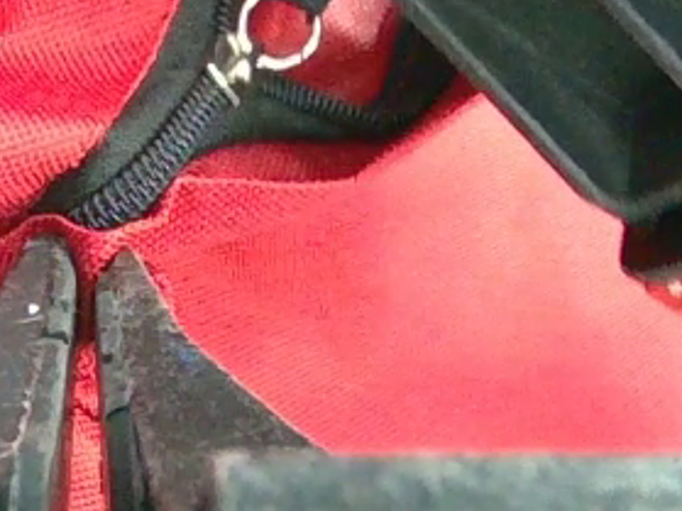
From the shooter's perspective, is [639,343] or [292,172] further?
[639,343]

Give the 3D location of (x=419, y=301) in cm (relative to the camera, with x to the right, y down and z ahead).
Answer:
(1.5, 0.9, 22.5)

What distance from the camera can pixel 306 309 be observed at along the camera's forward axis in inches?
7.96

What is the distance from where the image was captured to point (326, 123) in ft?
0.61

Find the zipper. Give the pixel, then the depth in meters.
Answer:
(184, 118), 0.156 meters

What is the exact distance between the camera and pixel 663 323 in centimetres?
29.3

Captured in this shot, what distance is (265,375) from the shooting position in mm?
196

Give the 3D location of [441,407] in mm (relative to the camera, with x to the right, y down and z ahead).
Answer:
(19, 31, 233)

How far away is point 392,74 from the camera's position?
20.0 centimetres

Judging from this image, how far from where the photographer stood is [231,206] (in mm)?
175

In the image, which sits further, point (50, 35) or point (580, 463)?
point (50, 35)

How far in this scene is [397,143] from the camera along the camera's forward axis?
20.0 cm

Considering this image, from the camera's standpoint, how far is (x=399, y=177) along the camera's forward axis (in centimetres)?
21.4

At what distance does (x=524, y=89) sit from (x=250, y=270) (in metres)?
0.06

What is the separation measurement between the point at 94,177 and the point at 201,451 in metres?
0.08

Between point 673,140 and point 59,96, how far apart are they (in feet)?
0.28

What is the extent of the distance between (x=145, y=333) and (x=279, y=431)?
2.6cm

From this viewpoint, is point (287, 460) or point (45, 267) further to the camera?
point (45, 267)
